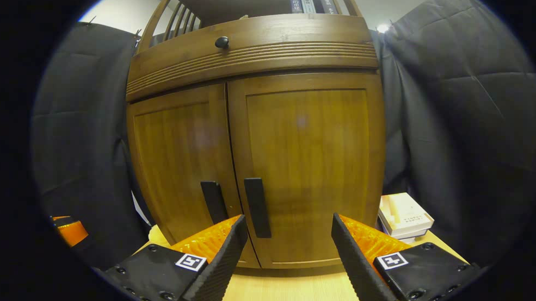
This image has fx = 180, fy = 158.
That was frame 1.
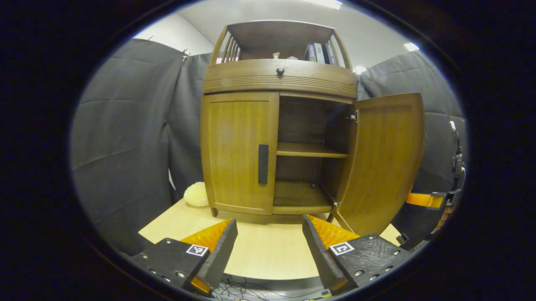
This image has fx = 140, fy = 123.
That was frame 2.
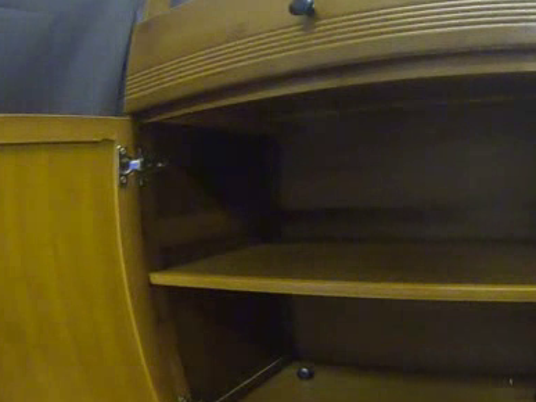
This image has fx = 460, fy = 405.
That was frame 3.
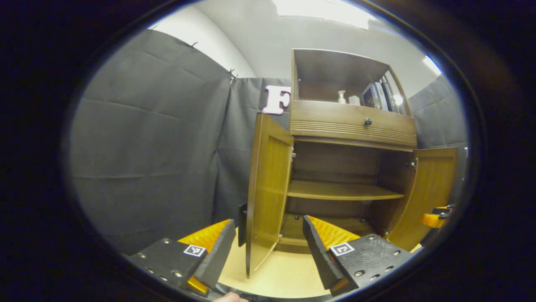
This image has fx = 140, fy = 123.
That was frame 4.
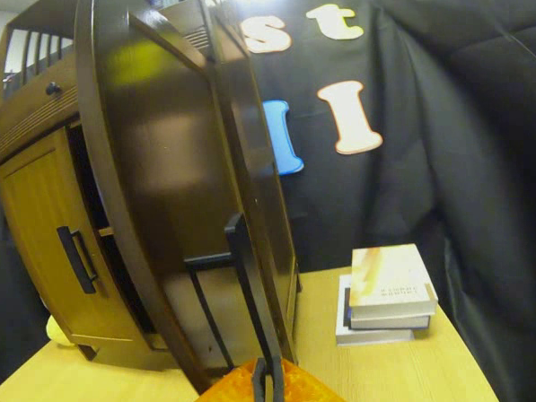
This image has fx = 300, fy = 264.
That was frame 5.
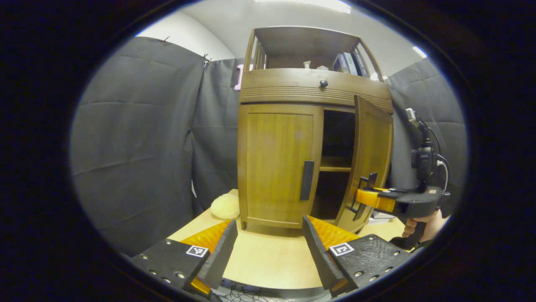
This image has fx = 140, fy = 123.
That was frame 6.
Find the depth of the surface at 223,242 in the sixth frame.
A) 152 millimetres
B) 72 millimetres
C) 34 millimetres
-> B
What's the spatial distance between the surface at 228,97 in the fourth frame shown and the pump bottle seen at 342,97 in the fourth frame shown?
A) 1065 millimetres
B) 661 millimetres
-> A
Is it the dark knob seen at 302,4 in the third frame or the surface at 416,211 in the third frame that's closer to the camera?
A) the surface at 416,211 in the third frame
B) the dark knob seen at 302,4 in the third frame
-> B
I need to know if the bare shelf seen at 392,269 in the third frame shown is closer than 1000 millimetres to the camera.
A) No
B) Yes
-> B
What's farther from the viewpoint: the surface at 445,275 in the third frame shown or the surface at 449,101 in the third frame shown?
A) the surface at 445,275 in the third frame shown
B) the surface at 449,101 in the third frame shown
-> B
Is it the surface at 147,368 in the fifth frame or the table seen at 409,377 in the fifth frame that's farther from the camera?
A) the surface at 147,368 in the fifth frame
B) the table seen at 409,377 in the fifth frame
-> A
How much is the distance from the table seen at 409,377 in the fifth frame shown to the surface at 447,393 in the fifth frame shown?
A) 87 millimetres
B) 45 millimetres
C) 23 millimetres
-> A
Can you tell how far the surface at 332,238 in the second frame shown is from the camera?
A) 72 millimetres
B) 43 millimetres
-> A
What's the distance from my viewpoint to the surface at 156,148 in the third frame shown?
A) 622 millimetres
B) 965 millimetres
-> A
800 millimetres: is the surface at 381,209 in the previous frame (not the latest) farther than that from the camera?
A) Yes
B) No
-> A
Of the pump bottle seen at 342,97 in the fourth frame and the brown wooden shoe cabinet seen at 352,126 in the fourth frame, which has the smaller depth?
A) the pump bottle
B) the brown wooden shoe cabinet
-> B
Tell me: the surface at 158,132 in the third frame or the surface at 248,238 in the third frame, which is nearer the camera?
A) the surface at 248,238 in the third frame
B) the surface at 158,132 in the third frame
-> B
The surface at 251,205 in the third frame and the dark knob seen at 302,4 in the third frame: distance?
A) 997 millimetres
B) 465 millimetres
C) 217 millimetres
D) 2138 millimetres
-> B
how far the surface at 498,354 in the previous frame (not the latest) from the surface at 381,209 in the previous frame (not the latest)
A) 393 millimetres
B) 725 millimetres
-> B
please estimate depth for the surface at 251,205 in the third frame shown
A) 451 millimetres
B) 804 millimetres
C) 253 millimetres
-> B
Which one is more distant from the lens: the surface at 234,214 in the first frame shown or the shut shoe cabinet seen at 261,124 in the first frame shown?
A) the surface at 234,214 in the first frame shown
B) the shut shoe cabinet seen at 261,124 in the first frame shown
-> A
